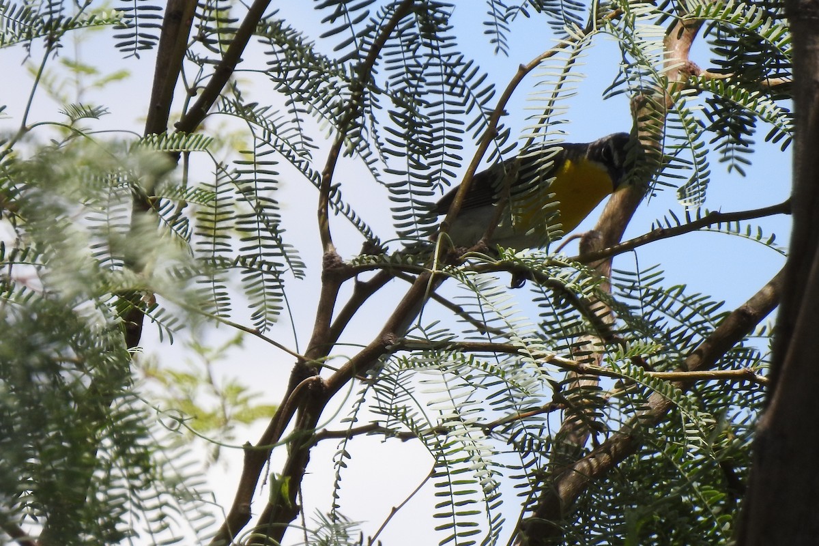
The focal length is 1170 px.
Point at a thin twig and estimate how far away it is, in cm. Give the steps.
Location: (685, 230)
Endpoints: (572, 258), (789, 202)
Size in pixels = √((789 - 572)² + (258 - 202)²) = 224 px
Actual size ≈ 14.0 cm
Depth = focal length · actual size / size in pixels = 1170 · 14.0 / 224 = 73.1 cm
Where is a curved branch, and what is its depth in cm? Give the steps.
Location: (647, 418)
Endpoints: (524, 533), (782, 280)
Size in pixels = √((782 - 524)² + (533 - 280)²) = 361 px
Actual size ≈ 22.2 cm
Depth = focal length · actual size / size in pixels = 1170 · 22.2 / 361 = 72.0 cm
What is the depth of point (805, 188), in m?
0.575
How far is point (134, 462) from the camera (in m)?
0.593
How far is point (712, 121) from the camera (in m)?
0.751
